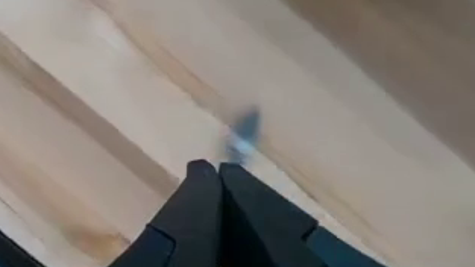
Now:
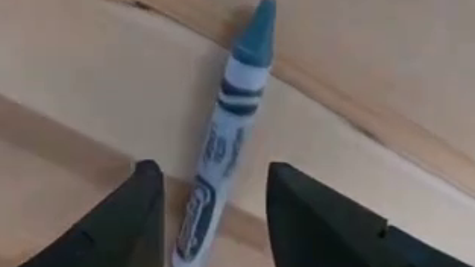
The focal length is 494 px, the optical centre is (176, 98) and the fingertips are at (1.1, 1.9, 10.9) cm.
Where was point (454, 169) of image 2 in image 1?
[350, 219]
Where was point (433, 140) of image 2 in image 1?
[341, 201]
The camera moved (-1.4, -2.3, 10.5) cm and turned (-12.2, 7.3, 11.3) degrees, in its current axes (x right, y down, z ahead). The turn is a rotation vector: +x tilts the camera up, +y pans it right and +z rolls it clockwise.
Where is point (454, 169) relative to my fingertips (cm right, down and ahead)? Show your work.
Same point in image 1: (350, 219)
Lens distortion: small
With the camera's turn undone = (350, 219) rotated by (12.2, -7.3, -11.3) degrees = (288, 82)
Disparity in x = 288 - 454 = -166 px
Pixels from centre = 288 - 176 = 112 px
Depth = (focal length × move right - pixels from centre × move ahead) / disparity = (494 × (-1.4) - 112 × 10.5) / (-166) = (-691.6 - 1176) / (-166) = -1867.6 / (-166) = 11.3 cm
Right of the camera = (x - centre x) × depth / focal length = (454 - 176) × 11.3 / 494 = 6.4 cm
Down from the camera = (y - centre y) × depth / focal length = (169 - 98) × 11.3 / 494 = 1.6 cm
Offset = (right, down, depth) - fingertips = (6.4, 1.6, 11.3) - (1.1, 1.9, 10.9) = (5.3, -0.3, 0.4) cm
Between the fingers? no
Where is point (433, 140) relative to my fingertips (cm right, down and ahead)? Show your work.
Same point in image 1: (341, 201)
Lens distortion: small
With the camera's turn undone = (341, 201) rotated by (12.2, -7.3, -11.3) degrees = (278, 67)
Disparity in x = 278 - 433 = -155 px
Pixels from centre = 278 - 176 = 102 px
Depth = (focal length × move right - pixels from centre × move ahead) / disparity = (494 × (-1.4) - 102 × 10.5) / (-155) = (-691.6 - 1071) / (-155) = -1762.6 / (-155) = 11.4 cm
Right of the camera = (x - centre x) × depth / focal length = (433 - 176) × 11.4 / 494 = 5.9 cm
Down from the camera = (y - centre y) × depth / focal length = (140 - 98) × 11.4 / 494 = 1.0 cm
Offset = (right, down, depth) - fingertips = (5.9, 1.0, 11.4) - (1.1, 1.9, 10.9) = (4.8, -0.9, 0.5) cm
Between the fingers? maybe
